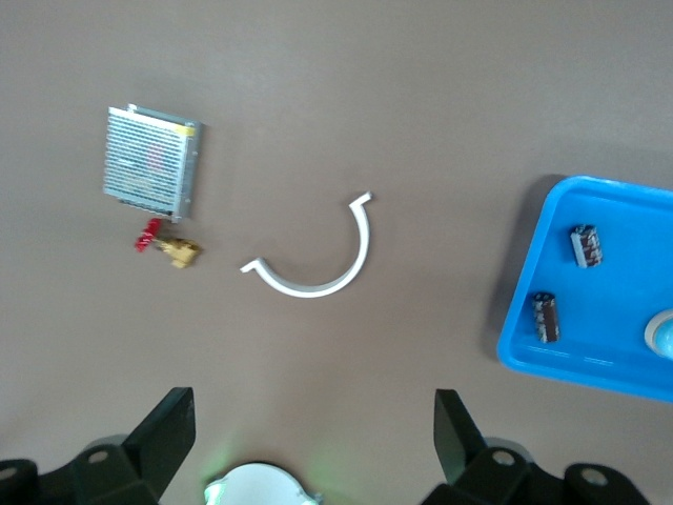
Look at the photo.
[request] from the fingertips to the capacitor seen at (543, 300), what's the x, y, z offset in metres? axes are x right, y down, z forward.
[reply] (0.269, -0.007, 0.352)
